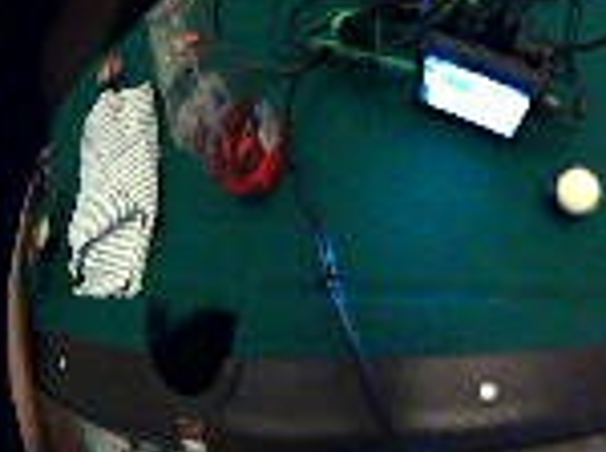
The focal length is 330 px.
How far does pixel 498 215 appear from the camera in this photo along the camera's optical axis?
294 millimetres

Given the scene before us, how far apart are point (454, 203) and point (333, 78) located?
0.756ft

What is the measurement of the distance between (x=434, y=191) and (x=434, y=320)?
0.13 meters

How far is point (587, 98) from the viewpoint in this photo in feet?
0.98

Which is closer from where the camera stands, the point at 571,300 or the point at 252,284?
the point at 571,300

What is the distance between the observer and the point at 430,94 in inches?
12.54

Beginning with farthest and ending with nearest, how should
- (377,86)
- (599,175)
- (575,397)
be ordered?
(377,86), (599,175), (575,397)

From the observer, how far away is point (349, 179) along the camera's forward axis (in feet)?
1.18

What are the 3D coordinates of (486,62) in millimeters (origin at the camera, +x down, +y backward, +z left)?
(-145, -232, -134)

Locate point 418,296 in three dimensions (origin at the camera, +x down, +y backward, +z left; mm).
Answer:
(68, -299, -108)

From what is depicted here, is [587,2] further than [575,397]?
Yes

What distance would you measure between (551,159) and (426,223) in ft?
0.55

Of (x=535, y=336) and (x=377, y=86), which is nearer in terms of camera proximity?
(x=535, y=336)

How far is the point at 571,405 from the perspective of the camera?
18.3cm

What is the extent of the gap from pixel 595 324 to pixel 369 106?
354mm

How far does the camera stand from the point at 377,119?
375mm

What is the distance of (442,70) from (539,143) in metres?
0.15

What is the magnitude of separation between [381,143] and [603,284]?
294mm

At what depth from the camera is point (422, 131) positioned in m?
0.35

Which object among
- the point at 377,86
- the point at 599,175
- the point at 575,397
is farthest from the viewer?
the point at 377,86

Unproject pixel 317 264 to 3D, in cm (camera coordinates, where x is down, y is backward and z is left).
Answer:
(3.8, -34.1, -1.4)

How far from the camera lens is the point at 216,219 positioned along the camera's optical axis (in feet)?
1.31

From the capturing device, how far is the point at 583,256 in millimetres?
248
